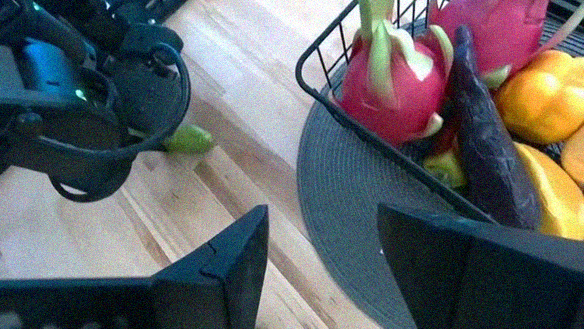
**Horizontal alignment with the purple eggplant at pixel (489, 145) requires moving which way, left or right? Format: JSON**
{"value": "right"}

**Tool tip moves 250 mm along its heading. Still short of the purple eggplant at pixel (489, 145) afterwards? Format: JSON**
{"value": false}

